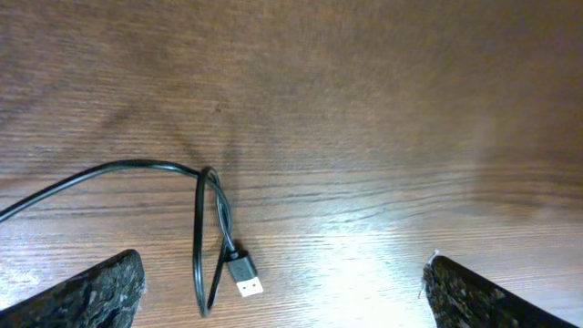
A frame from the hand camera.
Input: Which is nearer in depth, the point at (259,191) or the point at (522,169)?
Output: The point at (259,191).
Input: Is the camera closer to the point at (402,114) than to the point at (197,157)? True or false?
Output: False.
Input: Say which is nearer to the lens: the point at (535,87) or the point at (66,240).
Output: The point at (66,240).
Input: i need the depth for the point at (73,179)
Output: ~5.3 in.
